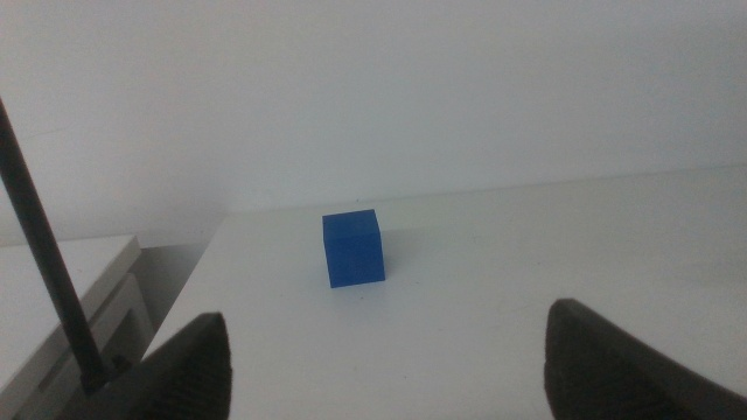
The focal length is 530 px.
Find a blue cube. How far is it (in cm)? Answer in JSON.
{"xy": [351, 228], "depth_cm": 48.5}
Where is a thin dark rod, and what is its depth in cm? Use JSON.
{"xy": [16, 176], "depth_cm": 38.8}
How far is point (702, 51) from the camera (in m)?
0.59
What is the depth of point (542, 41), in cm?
58.5
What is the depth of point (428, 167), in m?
0.65
